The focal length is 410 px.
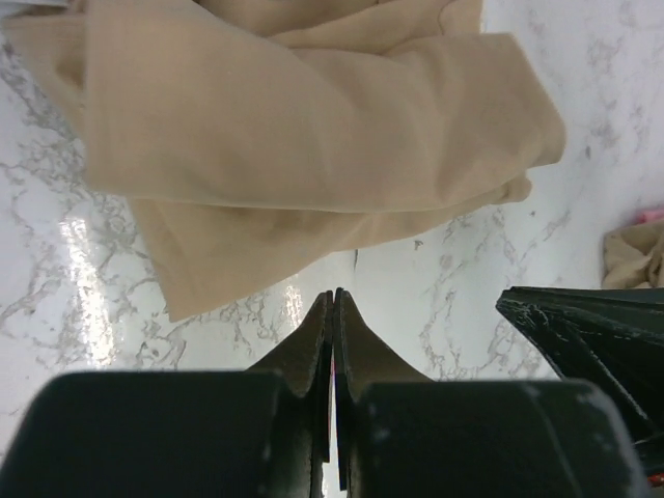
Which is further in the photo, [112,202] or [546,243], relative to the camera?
[546,243]

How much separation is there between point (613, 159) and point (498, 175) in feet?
0.85

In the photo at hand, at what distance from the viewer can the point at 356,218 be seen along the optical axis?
0.772 feet

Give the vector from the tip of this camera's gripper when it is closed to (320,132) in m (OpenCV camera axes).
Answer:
(-0.006, -0.069, 0.026)

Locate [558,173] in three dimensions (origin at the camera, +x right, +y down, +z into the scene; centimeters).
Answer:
(19.6, -6.8, 35.9)

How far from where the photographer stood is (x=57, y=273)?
0.23 metres

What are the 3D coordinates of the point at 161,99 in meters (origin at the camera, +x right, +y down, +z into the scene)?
(-0.062, -0.053, 0.141)

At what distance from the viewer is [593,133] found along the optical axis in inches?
14.41

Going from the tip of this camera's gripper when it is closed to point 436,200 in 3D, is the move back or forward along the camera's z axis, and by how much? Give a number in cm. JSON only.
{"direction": "forward", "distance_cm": 4.2}

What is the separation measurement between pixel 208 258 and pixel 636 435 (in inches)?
8.18

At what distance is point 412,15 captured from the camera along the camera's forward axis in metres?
0.25

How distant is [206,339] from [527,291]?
19.8 centimetres

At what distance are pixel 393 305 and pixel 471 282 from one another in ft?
0.25

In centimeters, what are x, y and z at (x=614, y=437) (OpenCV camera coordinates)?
(2.1, 1.4, 3.1)

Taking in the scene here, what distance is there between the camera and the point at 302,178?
0.17 m

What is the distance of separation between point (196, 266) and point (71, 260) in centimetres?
8.2

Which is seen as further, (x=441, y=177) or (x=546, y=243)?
(x=546, y=243)

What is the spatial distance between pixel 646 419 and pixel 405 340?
18.4 cm

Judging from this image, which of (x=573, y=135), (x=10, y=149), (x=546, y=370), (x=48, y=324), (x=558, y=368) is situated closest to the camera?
(x=558, y=368)

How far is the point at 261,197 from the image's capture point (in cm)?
16.4

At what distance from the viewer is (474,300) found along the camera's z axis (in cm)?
34.9

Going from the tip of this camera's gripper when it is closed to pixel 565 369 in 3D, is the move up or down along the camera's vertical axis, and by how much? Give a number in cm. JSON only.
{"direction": "down", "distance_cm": 3.7}

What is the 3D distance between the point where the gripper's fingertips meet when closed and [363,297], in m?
0.16

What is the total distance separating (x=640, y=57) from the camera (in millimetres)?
370

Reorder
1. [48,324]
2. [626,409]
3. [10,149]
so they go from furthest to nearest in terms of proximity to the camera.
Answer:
[48,324]
[10,149]
[626,409]

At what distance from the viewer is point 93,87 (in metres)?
0.13

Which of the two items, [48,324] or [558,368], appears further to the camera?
[48,324]
